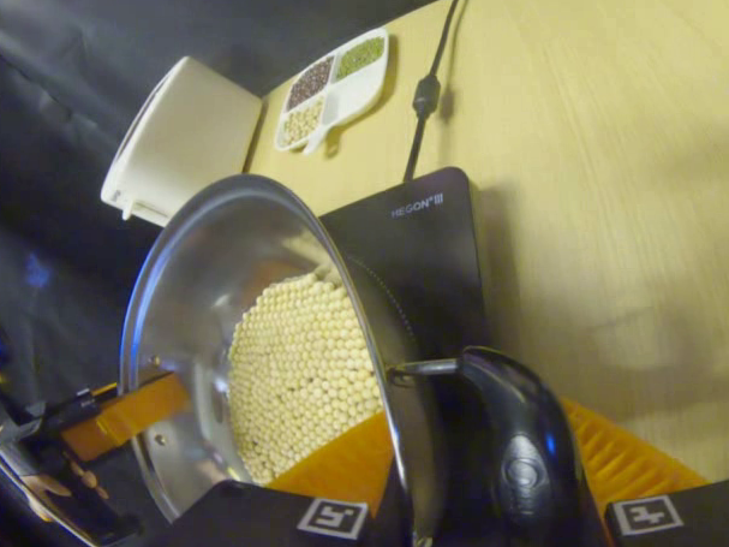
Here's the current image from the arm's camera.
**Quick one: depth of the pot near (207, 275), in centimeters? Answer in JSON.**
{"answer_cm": 24.9}

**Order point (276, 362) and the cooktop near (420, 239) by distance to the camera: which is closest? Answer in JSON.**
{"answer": "cooktop near (420, 239)"}

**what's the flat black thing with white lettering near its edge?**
it's an induction cooktop.

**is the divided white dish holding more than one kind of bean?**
yes, its sections hold beans of different colors.

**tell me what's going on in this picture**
a shiny metal pot with pale round beans in it is tipped at an angle over a black cooktop, with orange gripper fingers around it. behind it on a light wood table are a white toaster-like appliance and a small sectioned dish of beans. a black cord runs across the table, and dark fabric covers the background.

